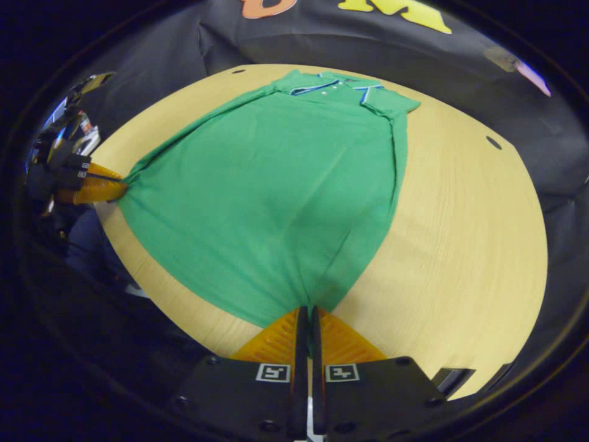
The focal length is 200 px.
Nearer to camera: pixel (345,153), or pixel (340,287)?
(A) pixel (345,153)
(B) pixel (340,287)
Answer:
B
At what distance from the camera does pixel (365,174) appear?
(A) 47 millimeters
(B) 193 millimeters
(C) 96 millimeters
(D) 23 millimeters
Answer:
B
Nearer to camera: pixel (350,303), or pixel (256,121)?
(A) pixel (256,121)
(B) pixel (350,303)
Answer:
B
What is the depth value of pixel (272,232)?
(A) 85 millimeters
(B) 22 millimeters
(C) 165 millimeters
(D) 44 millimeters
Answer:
C
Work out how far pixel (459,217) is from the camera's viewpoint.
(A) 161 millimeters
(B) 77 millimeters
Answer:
A
